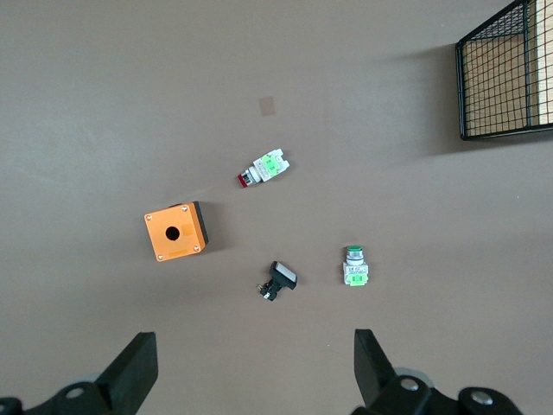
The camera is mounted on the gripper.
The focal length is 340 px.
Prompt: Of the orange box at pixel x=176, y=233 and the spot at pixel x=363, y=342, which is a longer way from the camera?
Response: the orange box at pixel x=176, y=233

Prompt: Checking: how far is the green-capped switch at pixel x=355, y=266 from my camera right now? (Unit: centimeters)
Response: 55.9 centimeters

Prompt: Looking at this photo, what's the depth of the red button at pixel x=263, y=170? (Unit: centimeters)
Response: 53.8 centimeters

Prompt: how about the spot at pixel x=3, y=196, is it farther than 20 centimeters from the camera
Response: yes

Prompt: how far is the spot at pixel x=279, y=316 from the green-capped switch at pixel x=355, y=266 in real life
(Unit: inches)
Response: 6.5 inches

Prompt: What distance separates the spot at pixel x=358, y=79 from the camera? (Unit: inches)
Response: 21.4 inches

